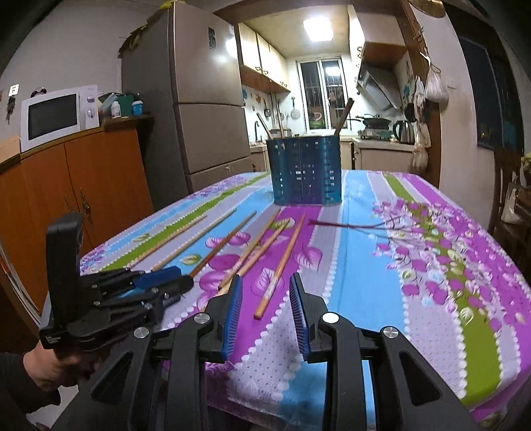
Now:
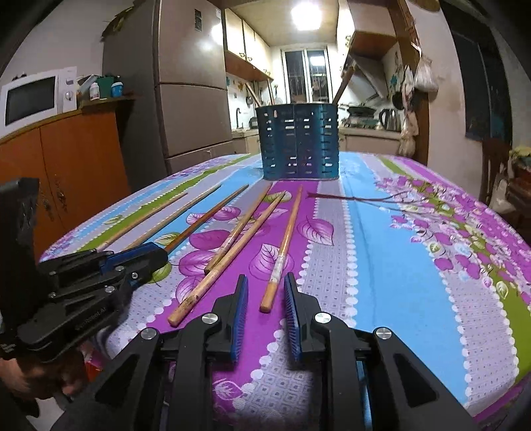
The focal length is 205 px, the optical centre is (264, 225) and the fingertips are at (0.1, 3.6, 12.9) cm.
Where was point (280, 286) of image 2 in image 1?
[270, 302]
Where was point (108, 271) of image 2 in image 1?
[143, 289]
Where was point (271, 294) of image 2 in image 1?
[263, 307]
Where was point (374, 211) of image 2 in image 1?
[363, 238]
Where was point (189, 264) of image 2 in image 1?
[207, 281]
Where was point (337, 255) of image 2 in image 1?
[318, 279]
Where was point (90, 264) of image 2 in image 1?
[125, 280]
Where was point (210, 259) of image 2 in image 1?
[223, 278]
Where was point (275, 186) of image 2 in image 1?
[283, 212]
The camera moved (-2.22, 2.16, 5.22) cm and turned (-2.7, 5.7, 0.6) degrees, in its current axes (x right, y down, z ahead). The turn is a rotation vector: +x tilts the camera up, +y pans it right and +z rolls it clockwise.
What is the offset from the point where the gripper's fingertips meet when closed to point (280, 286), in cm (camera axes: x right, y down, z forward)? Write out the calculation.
In image 1: (270, 302)
Lens distortion: small
Without the rotation = (270, 302) rotated by (2.7, -5.7, -0.6) degrees = (250, 291)
Shift in x = 250 - 280 = -30 px
Pixels from centre = 250 - 264 = -14 px
Depth = (focal length * move right - pixels from centre * move ahead) / shift = (205 * (-2.22) - (-14) * 5.22) / (-30) = (-455.1 - (-73.08)) / (-30) = -382.02 / (-30) = 12.7 cm
Right of the camera = (x - centre x) * depth / focal length = (280 - 264) * 12.7 / 205 = 1.0 cm
Down from the camera = (y - centre y) * depth / focal length = (286 - 225) * 12.7 / 205 = 3.8 cm
Offset = (right, down, depth) - fingertips = (1.0, 3.8, 12.7) - (0.1, 3.6, 12.9) = (0.9, 0.2, -0.2) cm
Between the fingers? yes
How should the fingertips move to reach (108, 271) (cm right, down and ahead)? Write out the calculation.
In image 1: (143, 289)
Lens distortion: too large to triangulate
Depth ~ 11.6 cm
Right of the camera ~ -11.5 cm
Down from the camera ~ 3.4 cm
Offset = (right, down, depth) - fingertips = (-11.5, 3.4, 11.6) - (0.1, 3.6, 12.9) = (-11.6, -0.2, -1.3) cm
Between the fingers? no
